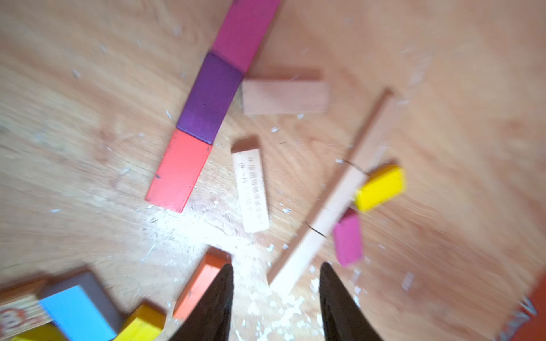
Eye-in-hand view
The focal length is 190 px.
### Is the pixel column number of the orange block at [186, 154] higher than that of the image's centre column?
No.

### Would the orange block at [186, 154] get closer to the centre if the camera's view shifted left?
Yes.

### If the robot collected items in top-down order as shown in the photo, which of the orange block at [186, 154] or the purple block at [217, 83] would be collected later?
The orange block.

